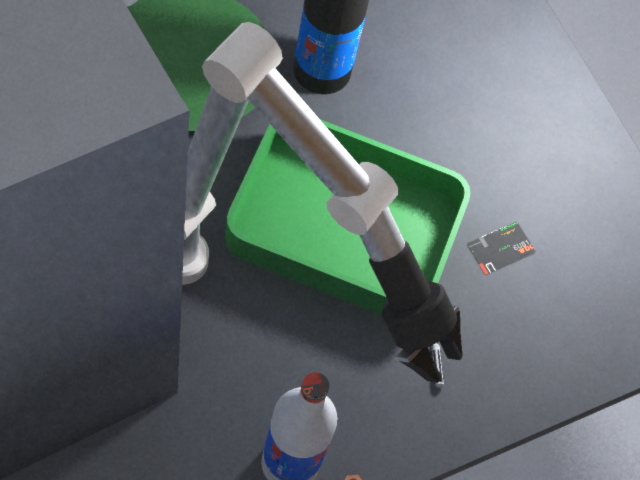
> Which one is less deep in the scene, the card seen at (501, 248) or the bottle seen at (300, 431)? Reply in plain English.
Pretty sure it's the bottle.
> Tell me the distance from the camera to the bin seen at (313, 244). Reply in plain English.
Close to 1.83 m.
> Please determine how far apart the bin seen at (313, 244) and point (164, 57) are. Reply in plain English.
About 0.37 m, straight-line.
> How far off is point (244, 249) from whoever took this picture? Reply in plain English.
Depth: 1.78 m.
